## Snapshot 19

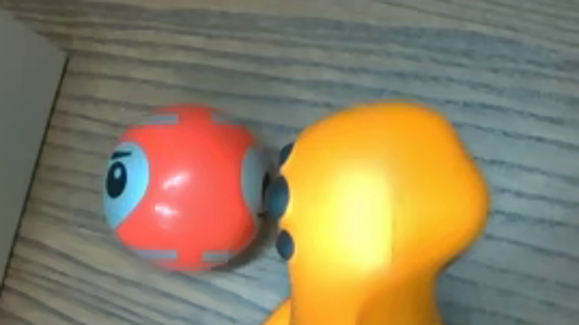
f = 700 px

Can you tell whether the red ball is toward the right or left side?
left
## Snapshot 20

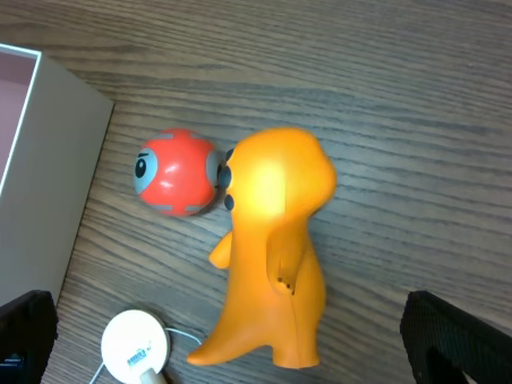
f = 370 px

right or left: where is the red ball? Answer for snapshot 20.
left
